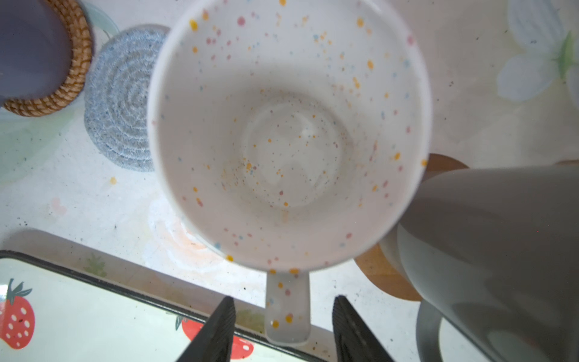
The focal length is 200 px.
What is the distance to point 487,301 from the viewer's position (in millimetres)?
64

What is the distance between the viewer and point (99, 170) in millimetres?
180

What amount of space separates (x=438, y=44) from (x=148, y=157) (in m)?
0.245

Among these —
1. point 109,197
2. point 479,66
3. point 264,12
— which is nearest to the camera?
point 264,12

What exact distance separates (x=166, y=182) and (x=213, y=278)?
0.140 m

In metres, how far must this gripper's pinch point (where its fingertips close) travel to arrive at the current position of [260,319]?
0.106

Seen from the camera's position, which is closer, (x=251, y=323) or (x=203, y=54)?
(x=203, y=54)

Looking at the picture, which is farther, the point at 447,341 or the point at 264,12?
the point at 447,341

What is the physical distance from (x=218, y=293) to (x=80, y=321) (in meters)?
0.135

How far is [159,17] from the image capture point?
0.547 ft

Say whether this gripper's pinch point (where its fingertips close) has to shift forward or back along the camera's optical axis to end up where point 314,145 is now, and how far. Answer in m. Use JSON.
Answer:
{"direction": "forward", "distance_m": 0.052}

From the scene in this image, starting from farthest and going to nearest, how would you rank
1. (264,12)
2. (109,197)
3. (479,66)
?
1. (109,197)
2. (479,66)
3. (264,12)

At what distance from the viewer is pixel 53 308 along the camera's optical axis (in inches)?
7.44

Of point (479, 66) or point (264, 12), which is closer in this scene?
point (264, 12)

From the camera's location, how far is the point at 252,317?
0.596ft

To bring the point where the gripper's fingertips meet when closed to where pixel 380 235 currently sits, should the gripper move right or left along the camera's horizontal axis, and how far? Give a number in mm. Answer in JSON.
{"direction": "right", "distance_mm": 32}

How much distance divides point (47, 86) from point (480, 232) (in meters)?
0.288

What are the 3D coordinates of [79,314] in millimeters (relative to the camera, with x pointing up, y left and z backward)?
(-106, 190, -188)

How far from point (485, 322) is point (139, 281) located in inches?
9.21

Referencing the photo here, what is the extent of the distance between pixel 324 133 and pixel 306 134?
1.3 centimetres

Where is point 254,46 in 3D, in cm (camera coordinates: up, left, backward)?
(5.3, 1.1, -7.8)

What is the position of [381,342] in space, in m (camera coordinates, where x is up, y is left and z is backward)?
(-0.124, -0.087, -0.178)

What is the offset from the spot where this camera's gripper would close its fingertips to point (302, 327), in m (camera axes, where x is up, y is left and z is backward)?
(0.003, -0.008, 0.018)

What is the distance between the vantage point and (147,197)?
179 mm

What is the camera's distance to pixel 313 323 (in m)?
0.180

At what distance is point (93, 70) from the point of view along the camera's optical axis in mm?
167

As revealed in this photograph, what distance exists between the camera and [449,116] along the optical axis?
16.0 cm
